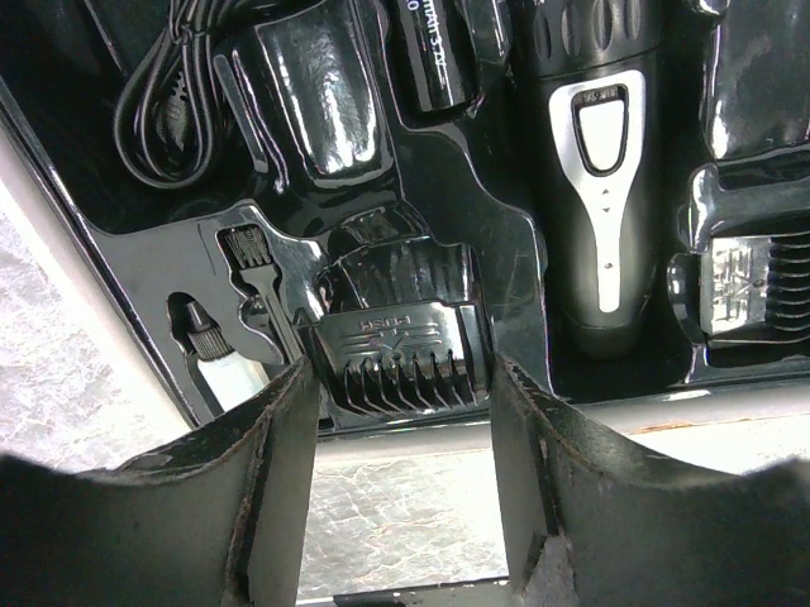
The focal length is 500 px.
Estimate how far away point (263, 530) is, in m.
0.089
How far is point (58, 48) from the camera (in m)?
0.156
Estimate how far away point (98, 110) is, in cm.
16.6
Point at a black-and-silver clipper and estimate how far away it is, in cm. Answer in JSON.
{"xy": [586, 51], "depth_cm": 12.3}
